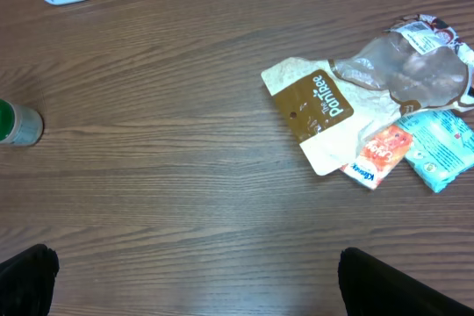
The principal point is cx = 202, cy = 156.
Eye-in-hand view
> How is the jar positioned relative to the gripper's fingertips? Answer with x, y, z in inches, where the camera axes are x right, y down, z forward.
[-11.4, -3.3, 12.4]
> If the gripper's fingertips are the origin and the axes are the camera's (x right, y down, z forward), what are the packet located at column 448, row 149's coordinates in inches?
[10.9, -1.7, 8.8]
